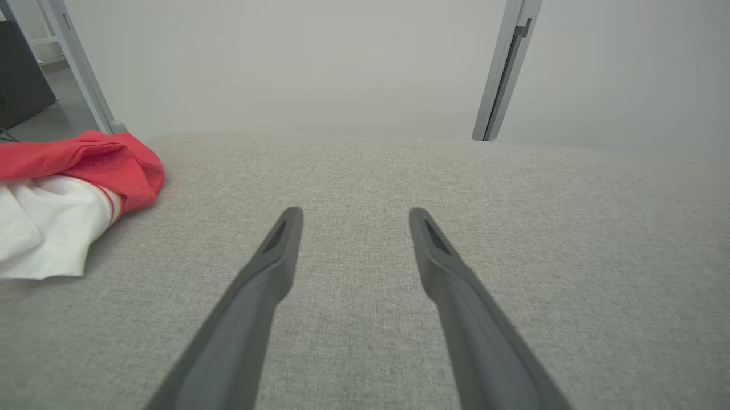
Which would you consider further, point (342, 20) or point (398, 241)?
point (342, 20)

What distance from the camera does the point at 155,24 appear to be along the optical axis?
1.964ft

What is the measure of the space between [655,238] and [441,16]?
51.8cm

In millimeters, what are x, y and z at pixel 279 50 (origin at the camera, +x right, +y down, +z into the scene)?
(-189, -324, 610)

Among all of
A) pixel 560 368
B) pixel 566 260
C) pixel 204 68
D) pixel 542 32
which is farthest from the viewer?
pixel 204 68

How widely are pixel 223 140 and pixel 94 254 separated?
8.55 inches

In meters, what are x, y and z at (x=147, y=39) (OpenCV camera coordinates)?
(-0.502, -0.365, 0.620)

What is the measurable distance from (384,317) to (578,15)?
2.259 feet

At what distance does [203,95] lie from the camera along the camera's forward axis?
690 mm

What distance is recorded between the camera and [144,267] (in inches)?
7.80

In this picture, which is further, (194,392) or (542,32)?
(542,32)

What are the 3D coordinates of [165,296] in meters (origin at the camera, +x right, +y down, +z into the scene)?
(-0.132, 0.066, 0.180)

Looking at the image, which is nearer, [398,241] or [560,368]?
[560,368]

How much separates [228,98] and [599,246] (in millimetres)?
758

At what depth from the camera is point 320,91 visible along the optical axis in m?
0.655

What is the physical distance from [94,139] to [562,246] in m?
0.410

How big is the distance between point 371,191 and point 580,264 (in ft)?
0.577

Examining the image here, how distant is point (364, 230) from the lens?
0.226 metres

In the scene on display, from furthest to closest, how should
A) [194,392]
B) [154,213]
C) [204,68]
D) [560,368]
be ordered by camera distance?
[204,68] → [154,213] → [560,368] → [194,392]

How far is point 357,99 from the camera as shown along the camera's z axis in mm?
656

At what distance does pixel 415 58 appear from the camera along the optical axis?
594mm

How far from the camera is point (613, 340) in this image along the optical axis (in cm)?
15.7

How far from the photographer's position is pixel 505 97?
2.067 feet
